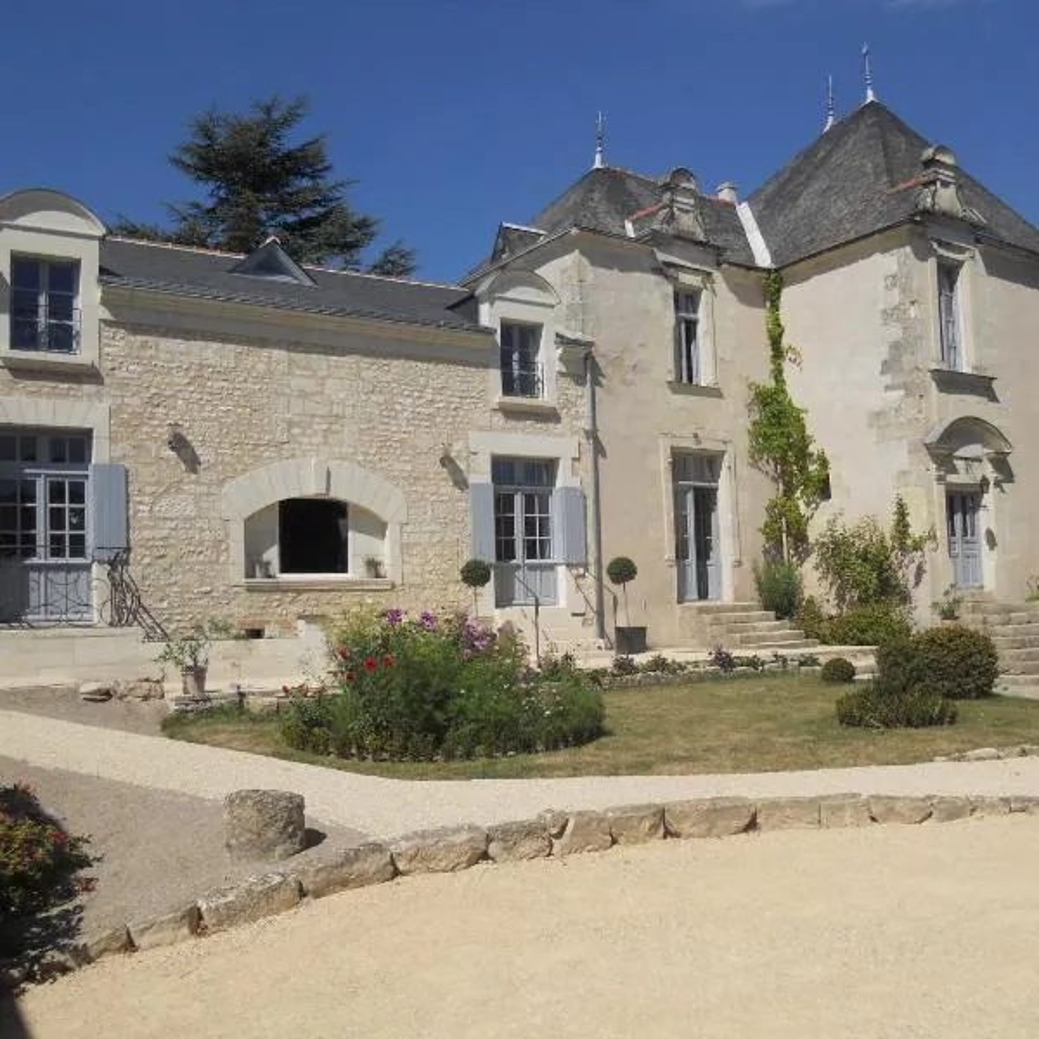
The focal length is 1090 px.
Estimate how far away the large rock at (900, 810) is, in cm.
598.4
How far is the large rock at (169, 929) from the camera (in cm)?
440.2
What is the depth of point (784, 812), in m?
5.891
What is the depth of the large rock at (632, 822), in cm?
560.2
